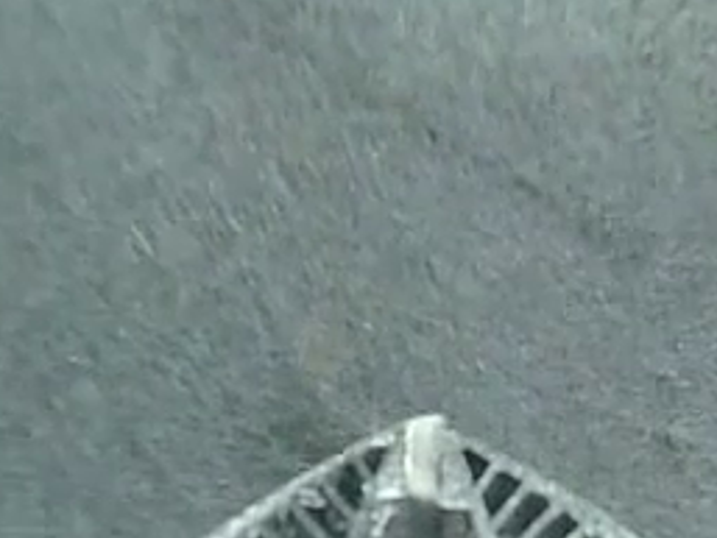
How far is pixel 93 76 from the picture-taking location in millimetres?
191

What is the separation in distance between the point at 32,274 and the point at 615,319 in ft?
0.266

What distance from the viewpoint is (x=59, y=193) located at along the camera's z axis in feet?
0.615

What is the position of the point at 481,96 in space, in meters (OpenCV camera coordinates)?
(0.017, -0.025, 0.179)

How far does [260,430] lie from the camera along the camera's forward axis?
174mm

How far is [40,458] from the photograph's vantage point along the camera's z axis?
0.179 meters

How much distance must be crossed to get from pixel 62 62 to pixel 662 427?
3.96 inches

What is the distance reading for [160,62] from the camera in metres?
0.189

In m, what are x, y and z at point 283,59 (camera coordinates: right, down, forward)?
(-0.011, -0.030, 0.186)

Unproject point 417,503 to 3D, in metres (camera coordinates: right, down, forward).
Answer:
(0.005, 0.021, 0.114)

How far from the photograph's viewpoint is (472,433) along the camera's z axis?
0.553 ft

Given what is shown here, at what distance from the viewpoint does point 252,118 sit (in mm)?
185

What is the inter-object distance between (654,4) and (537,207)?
0.035 metres

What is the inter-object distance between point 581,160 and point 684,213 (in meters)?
0.016

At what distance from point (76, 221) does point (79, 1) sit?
0.110ft

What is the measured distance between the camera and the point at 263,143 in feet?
0.603

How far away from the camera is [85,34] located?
0.632ft

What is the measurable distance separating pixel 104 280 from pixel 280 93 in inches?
1.41
